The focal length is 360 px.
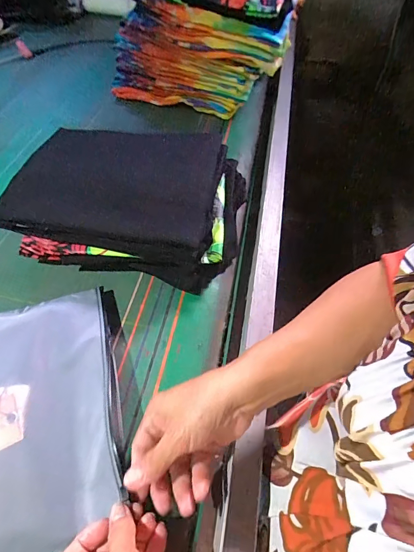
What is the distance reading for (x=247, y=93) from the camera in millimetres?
681

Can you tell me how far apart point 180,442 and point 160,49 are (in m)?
0.668

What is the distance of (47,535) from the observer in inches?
12.02

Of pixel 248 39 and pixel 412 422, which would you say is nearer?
pixel 412 422

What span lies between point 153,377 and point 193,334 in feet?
0.233

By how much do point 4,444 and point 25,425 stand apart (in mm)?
22

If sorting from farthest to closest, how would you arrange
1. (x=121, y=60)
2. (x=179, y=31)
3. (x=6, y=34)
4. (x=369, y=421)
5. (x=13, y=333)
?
(x=6, y=34) > (x=121, y=60) > (x=179, y=31) > (x=13, y=333) > (x=369, y=421)

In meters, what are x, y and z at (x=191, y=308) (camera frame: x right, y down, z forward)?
(-0.020, 0.041, 0.462)

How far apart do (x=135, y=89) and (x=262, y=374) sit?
2.237ft

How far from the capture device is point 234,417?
309mm

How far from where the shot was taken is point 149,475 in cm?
29.7

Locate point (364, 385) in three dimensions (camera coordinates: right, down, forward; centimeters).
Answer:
(12.6, 8.8, 29.6)

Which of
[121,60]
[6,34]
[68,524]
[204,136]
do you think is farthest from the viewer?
[6,34]

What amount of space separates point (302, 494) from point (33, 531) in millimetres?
234

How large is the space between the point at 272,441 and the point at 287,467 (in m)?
0.038

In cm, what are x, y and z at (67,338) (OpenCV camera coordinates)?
(-15.7, 7.0, 40.3)

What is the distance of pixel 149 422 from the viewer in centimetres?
33.1

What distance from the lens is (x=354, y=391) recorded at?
0.304 meters

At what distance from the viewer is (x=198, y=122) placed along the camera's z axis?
2.461 ft

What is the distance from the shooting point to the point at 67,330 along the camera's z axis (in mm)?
409

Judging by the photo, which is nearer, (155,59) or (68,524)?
(68,524)

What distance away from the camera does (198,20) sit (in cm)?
60.9

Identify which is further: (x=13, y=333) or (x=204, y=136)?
(x=204, y=136)
